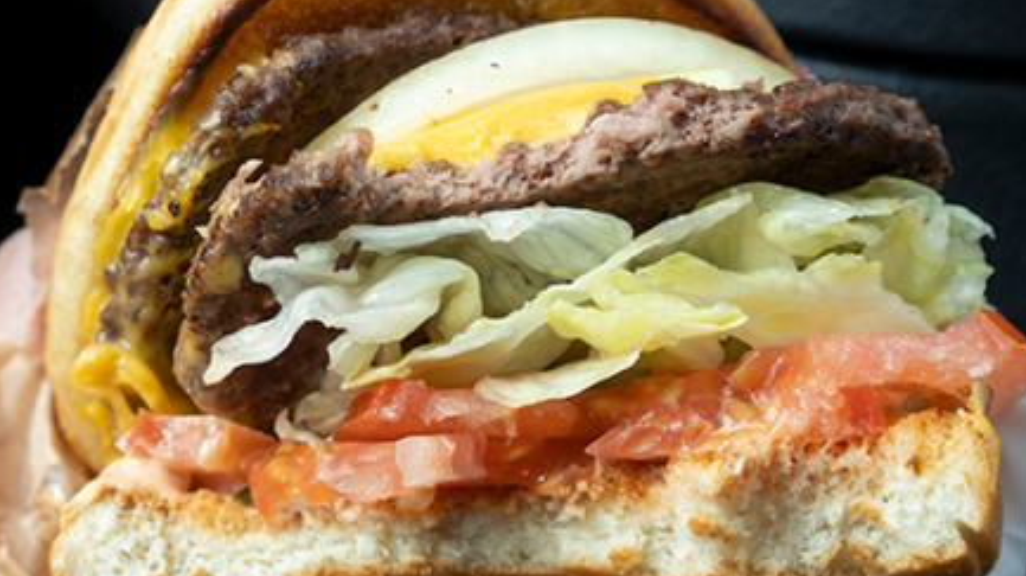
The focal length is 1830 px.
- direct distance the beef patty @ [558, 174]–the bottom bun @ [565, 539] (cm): 3.9
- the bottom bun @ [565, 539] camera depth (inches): 7.6
